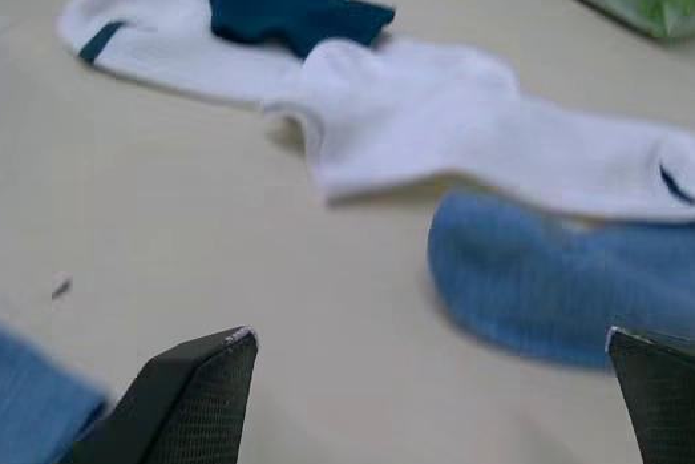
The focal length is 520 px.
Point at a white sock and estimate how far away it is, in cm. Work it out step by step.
Location: (162, 45)
Edge pixels: (64, 11), (298, 69)
Size in the image = √((298 − 64)² + (69 − 11)²) = 241 px
Physical size ≈ 10.4 cm
Distance from the camera = focal length × physical size / size in the image = 520 × 10.4 / 241 = 22.4 cm
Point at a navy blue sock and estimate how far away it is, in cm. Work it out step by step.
Location: (299, 9)
Edge pixels: (213, 15), (394, 15)
Size in the image = 394 − 213 = 181 px
Physical size ≈ 9.1 cm
Distance from the camera = focal length × physical size / size in the image = 520 × 9.1 / 181 = 26.1 cm
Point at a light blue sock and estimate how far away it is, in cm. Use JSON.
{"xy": [29, 411], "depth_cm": 12.0}
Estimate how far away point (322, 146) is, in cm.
20.4
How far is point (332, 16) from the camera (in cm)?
26.4
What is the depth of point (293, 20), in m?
0.254
